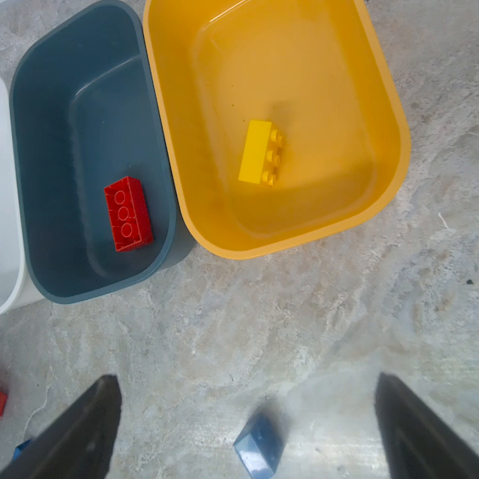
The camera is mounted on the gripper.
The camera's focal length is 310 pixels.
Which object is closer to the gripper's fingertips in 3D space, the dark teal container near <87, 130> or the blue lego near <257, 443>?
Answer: the blue lego
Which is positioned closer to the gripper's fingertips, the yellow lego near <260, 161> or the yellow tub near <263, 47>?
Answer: the yellow lego
